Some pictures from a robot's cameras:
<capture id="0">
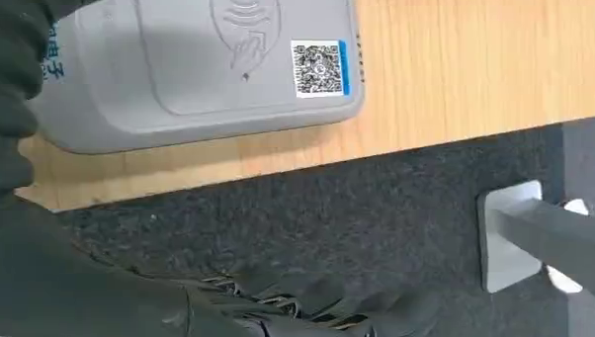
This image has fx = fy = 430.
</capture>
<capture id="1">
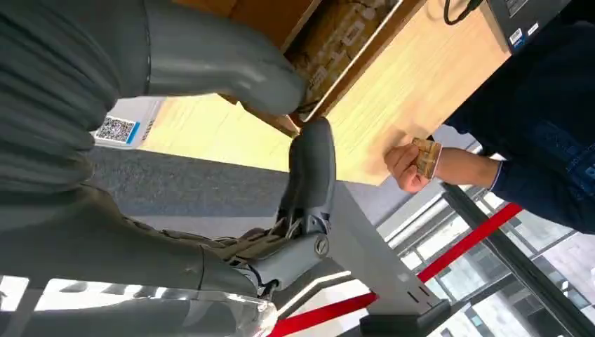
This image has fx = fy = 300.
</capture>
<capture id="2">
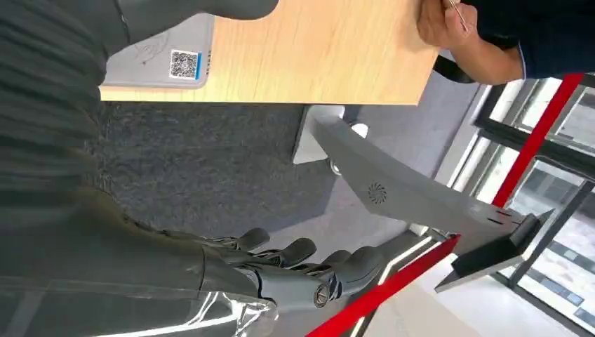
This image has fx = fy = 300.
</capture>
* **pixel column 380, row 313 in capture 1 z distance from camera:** 109.7 cm
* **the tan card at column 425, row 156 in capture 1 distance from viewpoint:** 48.2 cm
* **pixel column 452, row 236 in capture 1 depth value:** 359.7 cm
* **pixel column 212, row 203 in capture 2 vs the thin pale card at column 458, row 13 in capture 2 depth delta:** 98.8 cm
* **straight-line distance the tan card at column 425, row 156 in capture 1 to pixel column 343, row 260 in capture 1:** 84.0 cm
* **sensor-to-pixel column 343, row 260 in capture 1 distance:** 122.9 cm
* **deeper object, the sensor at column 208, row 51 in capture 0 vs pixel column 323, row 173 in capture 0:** pixel column 323, row 173 in capture 0
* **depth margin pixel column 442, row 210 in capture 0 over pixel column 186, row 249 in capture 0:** 32.9 cm
